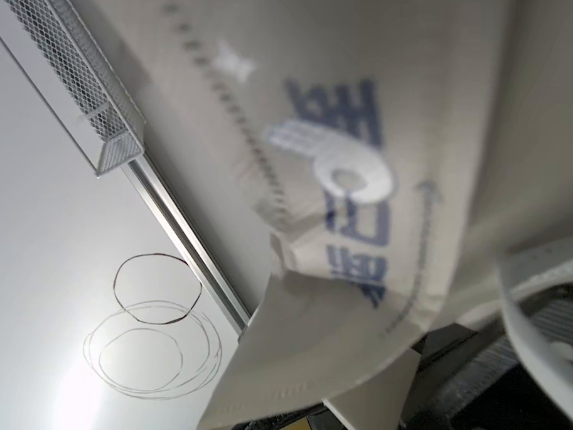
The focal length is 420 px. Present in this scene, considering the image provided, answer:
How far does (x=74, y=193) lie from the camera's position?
1.585ft

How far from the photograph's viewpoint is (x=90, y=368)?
2.000ft

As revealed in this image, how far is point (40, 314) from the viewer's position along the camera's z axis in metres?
0.547

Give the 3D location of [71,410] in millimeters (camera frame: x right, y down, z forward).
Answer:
(-344, 291, 640)

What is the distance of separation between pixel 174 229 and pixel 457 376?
422mm

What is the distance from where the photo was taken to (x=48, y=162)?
460mm

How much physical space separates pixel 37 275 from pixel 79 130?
0.638ft

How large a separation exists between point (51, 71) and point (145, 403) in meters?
0.492

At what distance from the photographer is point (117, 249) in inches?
20.82

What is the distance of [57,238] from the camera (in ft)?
1.650

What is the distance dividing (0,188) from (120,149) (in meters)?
0.178

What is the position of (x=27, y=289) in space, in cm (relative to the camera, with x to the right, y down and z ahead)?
(-33.6, 9.0, 52.6)

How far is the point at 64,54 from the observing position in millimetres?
389

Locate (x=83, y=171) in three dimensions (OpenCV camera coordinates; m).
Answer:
(-0.233, -0.046, 0.473)

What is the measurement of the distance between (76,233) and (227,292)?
20.4 centimetres

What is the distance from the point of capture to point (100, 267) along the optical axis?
53.5 centimetres

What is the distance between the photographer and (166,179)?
499mm
